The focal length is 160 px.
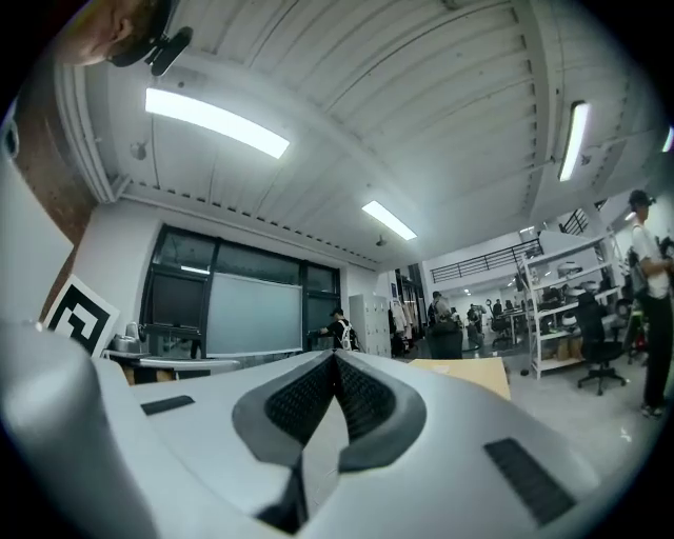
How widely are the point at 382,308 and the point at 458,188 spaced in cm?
263.2

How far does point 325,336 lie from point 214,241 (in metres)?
2.47

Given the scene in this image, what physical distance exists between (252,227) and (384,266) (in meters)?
3.27

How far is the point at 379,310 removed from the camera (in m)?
3.28

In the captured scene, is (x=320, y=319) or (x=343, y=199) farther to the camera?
(x=320, y=319)

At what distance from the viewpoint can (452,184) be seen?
164.1 cm

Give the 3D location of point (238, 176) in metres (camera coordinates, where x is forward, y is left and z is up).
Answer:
(1.501, 1.125, 1.081)

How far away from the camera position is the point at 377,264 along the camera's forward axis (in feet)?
14.02

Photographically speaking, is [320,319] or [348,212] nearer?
[348,212]

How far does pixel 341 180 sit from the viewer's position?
1.70 metres

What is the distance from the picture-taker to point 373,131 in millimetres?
1139

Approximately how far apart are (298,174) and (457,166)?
182.0 centimetres

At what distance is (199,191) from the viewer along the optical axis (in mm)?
1573

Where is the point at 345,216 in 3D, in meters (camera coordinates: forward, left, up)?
(2.368, -0.136, 0.834)

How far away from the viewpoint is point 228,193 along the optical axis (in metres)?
1.72

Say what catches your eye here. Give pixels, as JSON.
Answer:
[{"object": "table", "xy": [469, 374]}]

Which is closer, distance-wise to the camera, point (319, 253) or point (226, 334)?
point (226, 334)

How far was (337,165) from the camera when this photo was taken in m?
1.51
